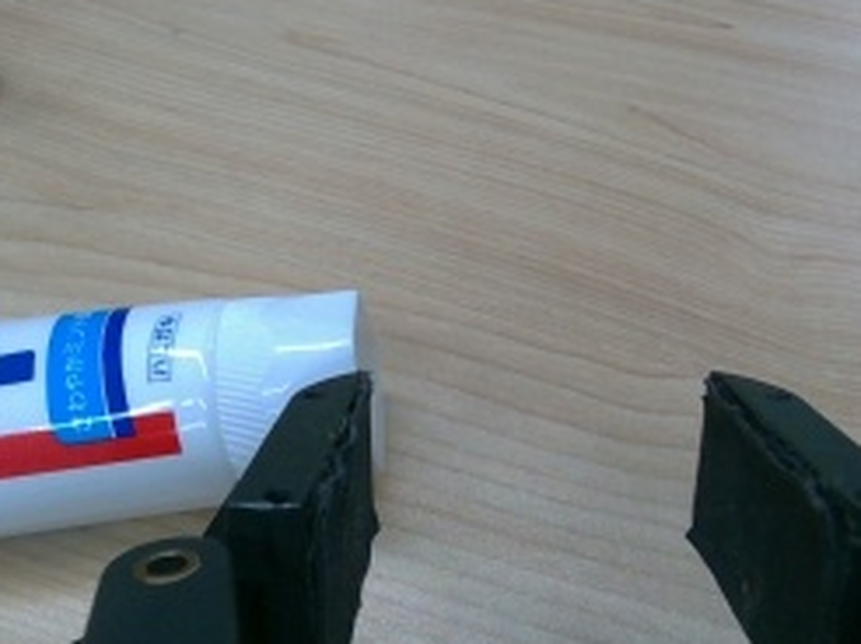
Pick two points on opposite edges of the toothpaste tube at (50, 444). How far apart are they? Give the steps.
True size ≈ 3.8 cm
Opposite edges: (38, 319), (58, 525)
Size in the image = √((58 - 38)² + (525 - 319)²) = 207 px
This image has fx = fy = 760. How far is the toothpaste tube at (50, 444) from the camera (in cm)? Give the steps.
Depth = focal length × true size / size in the image = 760 × 3.8 / 207 = 14.0 cm
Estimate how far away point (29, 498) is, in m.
0.136
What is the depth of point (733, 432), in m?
0.093
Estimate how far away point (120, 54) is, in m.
0.245
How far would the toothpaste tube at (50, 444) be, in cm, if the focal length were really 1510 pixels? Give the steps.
Depth = focal length × true size / size in the image = 1510 × 3.8 / 207 = 27.7 cm
